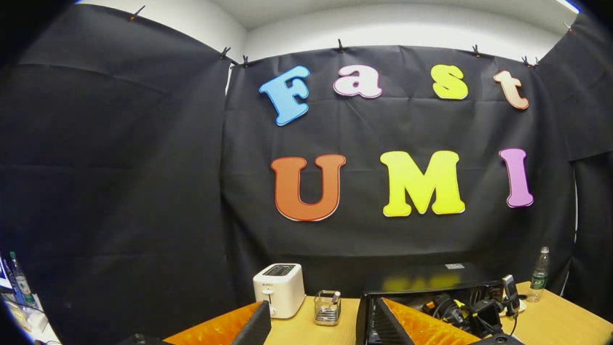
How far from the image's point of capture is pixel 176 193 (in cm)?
73.8

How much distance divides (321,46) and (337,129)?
0.694 meters

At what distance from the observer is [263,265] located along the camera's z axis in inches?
34.51

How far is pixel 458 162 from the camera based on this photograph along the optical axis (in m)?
0.775

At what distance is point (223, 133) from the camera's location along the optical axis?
99.7cm

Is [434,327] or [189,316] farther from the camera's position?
[189,316]

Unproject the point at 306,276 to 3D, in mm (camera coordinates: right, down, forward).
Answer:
(-8, 439, 786)

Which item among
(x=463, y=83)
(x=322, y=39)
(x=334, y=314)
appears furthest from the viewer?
(x=322, y=39)

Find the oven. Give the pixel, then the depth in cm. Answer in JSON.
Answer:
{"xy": [422, 293], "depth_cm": 34.2}

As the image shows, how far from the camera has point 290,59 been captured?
42.69 inches

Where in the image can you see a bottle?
(539, 274)

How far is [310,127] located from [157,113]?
62.1 cm

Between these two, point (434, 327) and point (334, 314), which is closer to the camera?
point (434, 327)

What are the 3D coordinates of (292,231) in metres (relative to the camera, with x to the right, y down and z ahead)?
(-0.056, 0.249, 0.851)

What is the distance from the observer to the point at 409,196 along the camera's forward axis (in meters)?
0.782

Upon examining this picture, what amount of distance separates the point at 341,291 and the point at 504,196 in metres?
0.768

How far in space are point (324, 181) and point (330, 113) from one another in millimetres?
345

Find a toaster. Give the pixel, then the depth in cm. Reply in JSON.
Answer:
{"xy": [279, 290], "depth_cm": 54.3}

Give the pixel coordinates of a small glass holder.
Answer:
(327,307)

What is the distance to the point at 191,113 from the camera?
0.834 m

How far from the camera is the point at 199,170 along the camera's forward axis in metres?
0.840
